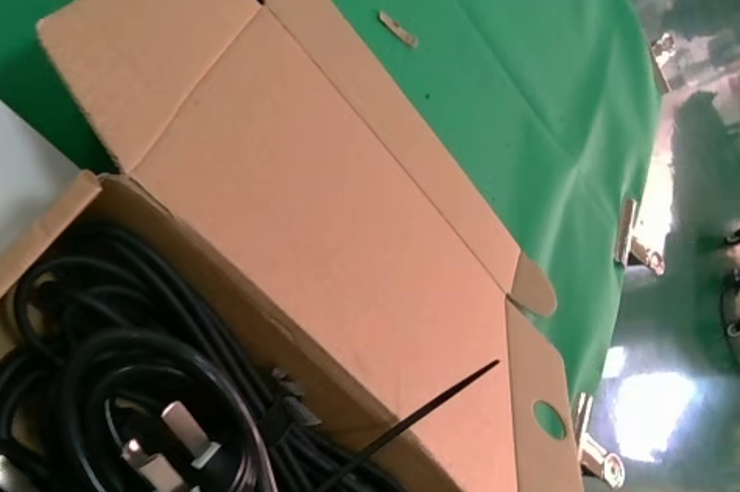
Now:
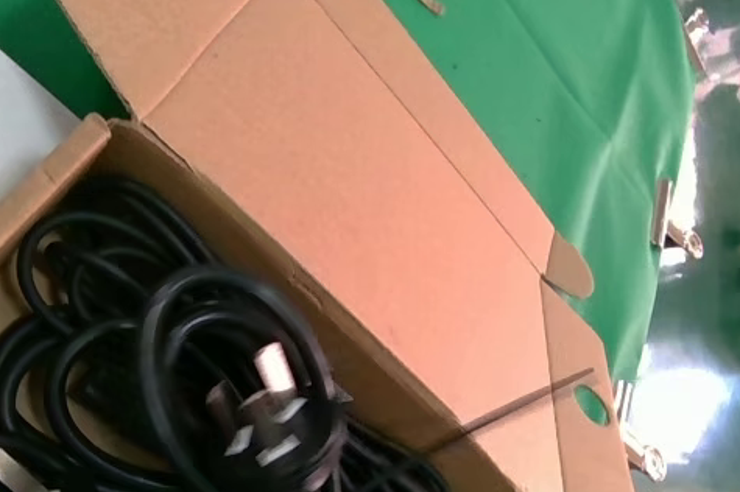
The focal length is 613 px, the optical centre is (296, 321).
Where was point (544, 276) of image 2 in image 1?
[509, 295]
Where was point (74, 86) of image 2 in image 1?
[65, 128]
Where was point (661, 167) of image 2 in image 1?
[626, 187]
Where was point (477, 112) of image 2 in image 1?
[448, 140]
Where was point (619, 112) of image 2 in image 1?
[586, 135]
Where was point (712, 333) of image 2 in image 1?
[686, 337]
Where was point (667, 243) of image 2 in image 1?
[630, 261]
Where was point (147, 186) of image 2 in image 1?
[133, 231]
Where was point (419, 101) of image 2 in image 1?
[392, 132]
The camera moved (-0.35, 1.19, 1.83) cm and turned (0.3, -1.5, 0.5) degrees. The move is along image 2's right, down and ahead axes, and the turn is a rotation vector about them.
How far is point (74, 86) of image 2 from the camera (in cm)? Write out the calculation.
Match in image 1: (65, 128)
Lens distortion: small
With the camera's turn undone = (65, 128) rotated by (-0.3, 1.5, -0.5) degrees = (82, 135)
Disparity in y = 135 − 86 = 49 px
Pixels from centre = 135 − 321 = -186 px
Depth = (focal length × move down − pixels from centre × move ahead) ÷ disparity = (613 × 1.19 − (-186) × 1.83) ÷ 49 = (729.47 − (-340.38)) ÷ 49 = 1069.85 ÷ 49 = 21.8 cm
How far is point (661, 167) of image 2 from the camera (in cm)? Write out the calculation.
Match in image 1: (626, 187)
Lens distortion: small
With the camera's turn undone = (626, 187) rotated by (-0.3, 1.5, -0.5) degrees = (645, 185)
Disparity in y = 185 − 167 = 18 px
Pixels from centre = 185 − 321 = -136 px
Depth = (focal length × move down − pixels from centre × move ahead) ÷ disparity = (613 × 1.19 − (-136) × 1.83) ÷ 18 = (729.47 − (-248.88)) ÷ 18 = 978.35 ÷ 18 = 54.4 cm
